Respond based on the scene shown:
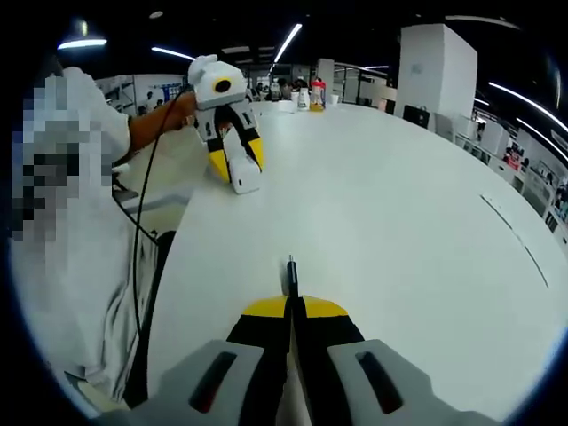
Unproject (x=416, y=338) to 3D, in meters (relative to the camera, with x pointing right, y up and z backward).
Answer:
(0.092, -0.092, -0.097)

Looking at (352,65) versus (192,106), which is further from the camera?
(352,65)

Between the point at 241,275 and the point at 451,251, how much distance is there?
0.229 m

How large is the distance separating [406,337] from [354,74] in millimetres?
7087

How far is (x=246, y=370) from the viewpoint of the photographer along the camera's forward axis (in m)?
0.043

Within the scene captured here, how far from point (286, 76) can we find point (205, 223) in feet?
23.221

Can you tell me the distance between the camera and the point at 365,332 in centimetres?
10.8

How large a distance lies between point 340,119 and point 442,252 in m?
0.748

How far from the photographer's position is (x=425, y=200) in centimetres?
24.4

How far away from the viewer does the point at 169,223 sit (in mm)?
373

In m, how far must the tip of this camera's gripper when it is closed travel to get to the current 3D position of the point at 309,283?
0.015

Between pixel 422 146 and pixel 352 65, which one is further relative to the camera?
pixel 352 65

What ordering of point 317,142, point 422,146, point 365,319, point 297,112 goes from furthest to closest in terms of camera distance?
point 297,112 > point 422,146 > point 317,142 > point 365,319

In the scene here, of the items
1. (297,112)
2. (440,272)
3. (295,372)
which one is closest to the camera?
(295,372)

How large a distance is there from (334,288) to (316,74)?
7.045 meters

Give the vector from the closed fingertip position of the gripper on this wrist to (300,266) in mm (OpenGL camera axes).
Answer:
(-7, 13, -27)

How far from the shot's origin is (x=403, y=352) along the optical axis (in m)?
0.090

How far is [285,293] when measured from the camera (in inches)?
5.31

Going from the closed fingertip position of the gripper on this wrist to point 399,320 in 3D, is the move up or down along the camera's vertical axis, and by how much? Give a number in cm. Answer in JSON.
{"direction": "down", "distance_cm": 2.5}

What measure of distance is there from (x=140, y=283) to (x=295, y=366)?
11.44 inches

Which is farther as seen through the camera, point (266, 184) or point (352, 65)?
point (352, 65)

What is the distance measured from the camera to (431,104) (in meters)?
1.809

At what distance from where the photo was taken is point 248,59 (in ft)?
15.585

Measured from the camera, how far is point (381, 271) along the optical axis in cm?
15.0

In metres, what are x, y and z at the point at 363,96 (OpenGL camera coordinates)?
(2.332, 4.109, -5.135)

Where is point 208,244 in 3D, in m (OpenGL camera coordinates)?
(-0.086, -0.028, -0.170)

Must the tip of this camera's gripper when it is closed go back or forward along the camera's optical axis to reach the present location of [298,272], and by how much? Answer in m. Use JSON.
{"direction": "forward", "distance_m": 0.023}
